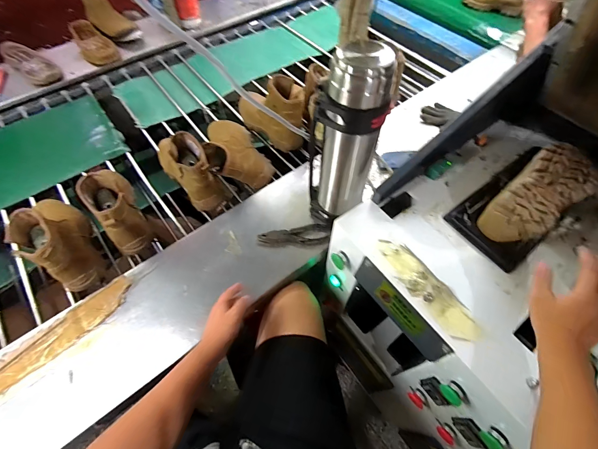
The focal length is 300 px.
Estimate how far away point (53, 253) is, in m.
0.628
